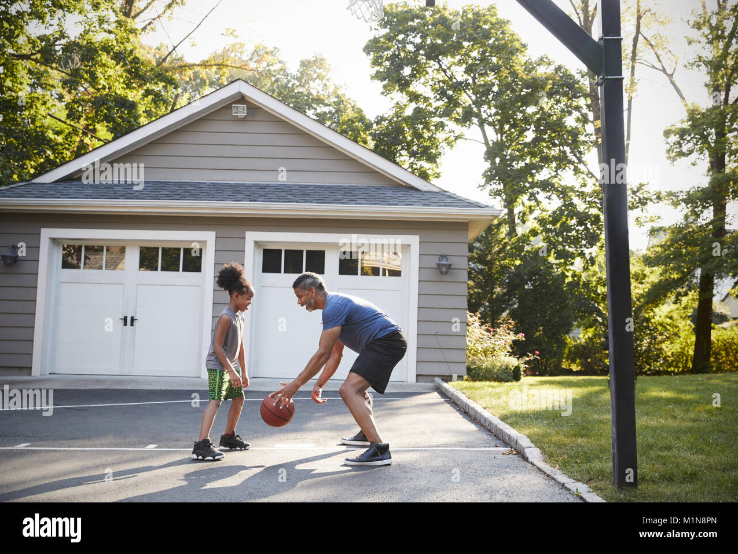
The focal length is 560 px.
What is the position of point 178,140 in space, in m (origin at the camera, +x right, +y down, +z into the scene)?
(-4.08, -2.92, 11.96)

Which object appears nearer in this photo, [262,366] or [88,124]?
[262,366]

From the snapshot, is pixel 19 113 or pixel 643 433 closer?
pixel 643 433

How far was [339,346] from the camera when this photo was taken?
17.4 ft

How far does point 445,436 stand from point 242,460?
2.34 m

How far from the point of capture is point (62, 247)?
10.9 metres

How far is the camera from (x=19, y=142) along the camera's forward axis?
16829 mm

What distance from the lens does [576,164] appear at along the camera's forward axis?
65.2 ft

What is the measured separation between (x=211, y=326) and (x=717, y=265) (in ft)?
49.0

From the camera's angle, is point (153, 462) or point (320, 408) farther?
point (320, 408)

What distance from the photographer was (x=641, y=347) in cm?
1825

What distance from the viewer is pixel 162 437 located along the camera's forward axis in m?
6.09

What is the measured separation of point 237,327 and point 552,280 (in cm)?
1474

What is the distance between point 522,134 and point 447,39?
15.0 feet

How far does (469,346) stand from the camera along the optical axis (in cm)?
1224

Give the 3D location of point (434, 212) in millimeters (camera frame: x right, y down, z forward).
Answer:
(1221, -1205, 10396)

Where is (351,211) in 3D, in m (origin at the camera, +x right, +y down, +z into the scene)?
(-0.33, -1.22, 10.38)

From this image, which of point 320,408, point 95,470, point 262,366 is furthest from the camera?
point 262,366

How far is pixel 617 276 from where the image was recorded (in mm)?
4231

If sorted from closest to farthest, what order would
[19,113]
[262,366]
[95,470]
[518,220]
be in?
1. [95,470]
2. [262,366]
3. [19,113]
4. [518,220]

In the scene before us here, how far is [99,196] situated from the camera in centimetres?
1063

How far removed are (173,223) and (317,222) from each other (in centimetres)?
276

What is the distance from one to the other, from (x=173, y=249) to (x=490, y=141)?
1388cm
